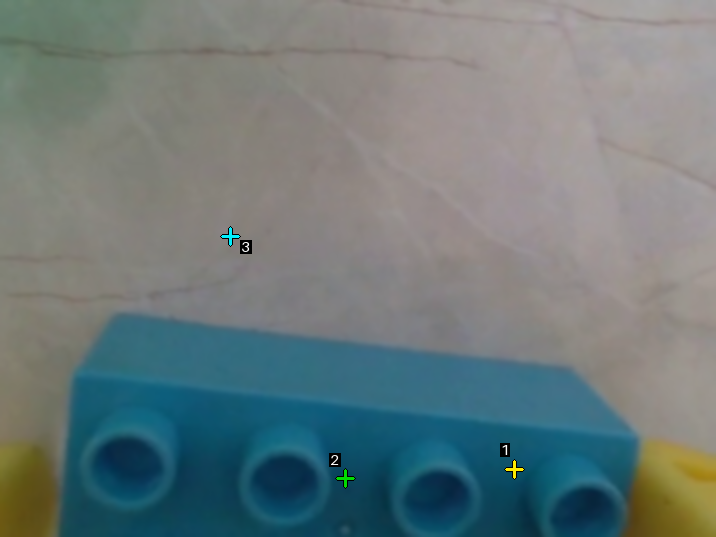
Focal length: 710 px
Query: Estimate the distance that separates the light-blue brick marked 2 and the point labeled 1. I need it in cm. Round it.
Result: 2 centimeters.
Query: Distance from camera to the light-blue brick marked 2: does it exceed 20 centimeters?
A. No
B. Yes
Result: A
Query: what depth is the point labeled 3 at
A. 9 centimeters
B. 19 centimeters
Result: A
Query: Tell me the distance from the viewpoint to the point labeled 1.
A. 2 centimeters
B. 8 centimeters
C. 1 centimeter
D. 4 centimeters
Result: B
